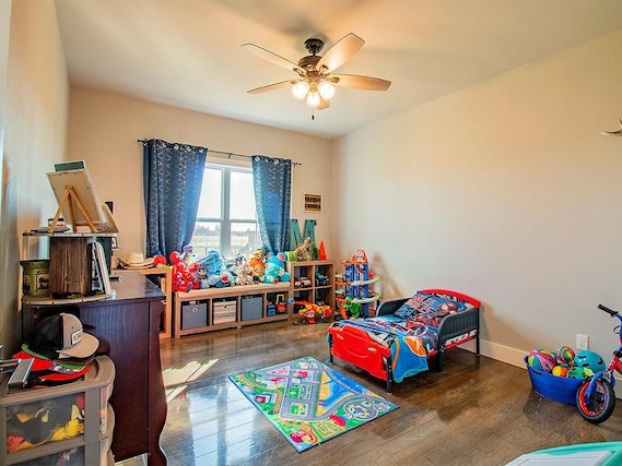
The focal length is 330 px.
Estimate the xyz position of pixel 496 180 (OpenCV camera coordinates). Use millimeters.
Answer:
(1775, -500, 3112)

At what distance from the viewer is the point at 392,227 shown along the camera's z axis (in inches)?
165

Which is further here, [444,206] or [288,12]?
[444,206]

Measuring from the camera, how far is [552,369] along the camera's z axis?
2416 millimetres

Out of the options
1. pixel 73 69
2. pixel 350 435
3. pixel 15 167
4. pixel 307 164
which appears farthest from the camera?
pixel 307 164

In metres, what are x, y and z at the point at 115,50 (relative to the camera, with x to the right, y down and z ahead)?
(-1.62, -1.52, 2.80)

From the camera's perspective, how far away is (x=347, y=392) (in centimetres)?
248

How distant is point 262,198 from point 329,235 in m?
1.29

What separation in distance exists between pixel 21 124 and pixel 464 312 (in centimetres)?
334

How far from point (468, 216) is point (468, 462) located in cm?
225

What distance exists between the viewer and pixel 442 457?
1.77 meters

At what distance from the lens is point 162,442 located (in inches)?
75.1

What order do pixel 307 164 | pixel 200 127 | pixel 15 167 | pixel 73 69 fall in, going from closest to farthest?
pixel 15 167 < pixel 73 69 < pixel 200 127 < pixel 307 164

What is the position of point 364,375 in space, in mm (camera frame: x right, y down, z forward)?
(454, 1208, 2783)

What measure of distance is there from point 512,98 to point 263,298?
3457 mm

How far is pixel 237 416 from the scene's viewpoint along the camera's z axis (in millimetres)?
2178

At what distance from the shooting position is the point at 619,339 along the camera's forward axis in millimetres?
2344

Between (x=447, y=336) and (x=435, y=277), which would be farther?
(x=435, y=277)

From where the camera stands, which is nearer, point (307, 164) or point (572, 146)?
point (572, 146)

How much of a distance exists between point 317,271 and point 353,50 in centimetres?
342

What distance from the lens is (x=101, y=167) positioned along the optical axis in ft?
12.2

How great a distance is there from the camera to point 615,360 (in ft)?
6.96

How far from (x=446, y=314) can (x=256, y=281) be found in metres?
2.41
